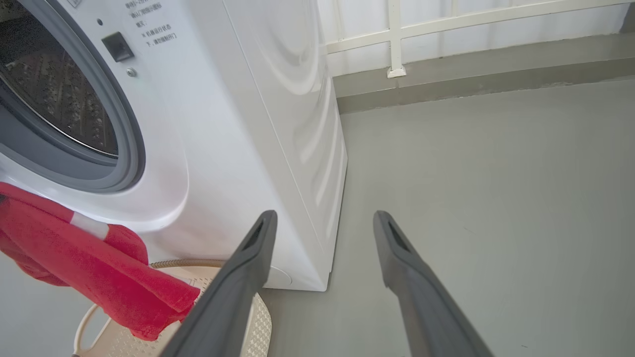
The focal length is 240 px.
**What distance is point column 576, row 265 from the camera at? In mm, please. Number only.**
423

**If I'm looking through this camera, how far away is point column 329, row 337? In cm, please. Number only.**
44.9

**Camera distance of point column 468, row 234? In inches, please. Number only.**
20.7

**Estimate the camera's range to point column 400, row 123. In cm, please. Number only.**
92.0

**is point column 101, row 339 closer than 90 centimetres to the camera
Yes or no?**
Yes.

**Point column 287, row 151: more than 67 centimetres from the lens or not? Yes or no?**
No.

